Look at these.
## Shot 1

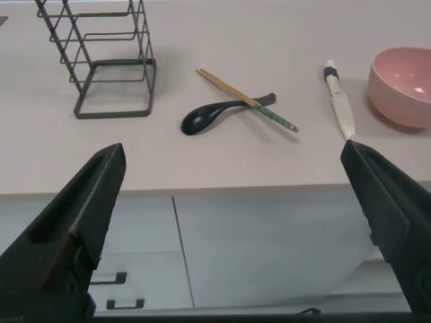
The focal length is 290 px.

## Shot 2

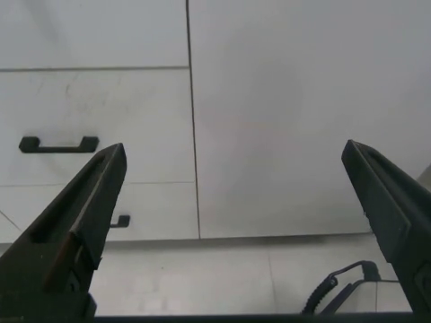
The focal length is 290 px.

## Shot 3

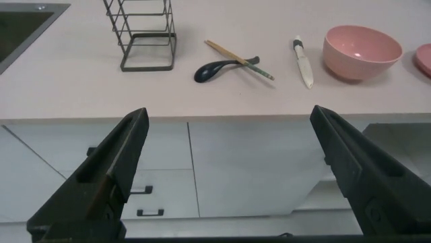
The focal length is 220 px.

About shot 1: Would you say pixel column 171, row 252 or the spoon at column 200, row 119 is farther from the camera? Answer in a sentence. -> I think pixel column 171, row 252.
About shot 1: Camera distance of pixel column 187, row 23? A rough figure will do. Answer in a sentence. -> The depth is 69 centimetres.
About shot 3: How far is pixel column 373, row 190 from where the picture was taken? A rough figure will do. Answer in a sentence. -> It's 8 centimetres away.
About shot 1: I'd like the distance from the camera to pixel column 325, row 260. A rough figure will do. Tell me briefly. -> 64 centimetres, roughly.
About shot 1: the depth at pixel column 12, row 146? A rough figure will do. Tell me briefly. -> Close to 41 centimetres.
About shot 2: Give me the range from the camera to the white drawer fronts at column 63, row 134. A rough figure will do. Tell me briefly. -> 40 centimetres or so.
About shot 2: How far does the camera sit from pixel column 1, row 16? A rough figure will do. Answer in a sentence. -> The camera is 28 centimetres from pixel column 1, row 16.
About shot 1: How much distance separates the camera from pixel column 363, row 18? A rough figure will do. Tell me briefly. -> Around 76 centimetres.
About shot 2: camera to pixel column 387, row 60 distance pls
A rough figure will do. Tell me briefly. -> 34 centimetres from the camera.
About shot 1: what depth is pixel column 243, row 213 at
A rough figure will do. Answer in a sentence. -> The depth is 45 centimetres.
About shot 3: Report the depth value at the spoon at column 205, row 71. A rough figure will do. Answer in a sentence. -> Its depth is about 46 centimetres.
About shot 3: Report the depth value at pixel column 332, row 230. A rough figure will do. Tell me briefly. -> Somewhere near 103 centimetres.
